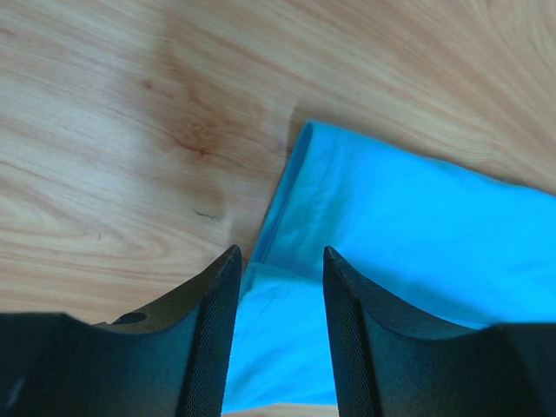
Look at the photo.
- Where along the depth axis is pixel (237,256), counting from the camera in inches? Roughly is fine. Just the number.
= 5
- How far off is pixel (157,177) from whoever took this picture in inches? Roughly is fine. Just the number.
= 6
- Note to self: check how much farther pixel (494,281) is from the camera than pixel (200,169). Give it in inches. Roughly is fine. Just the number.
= 3
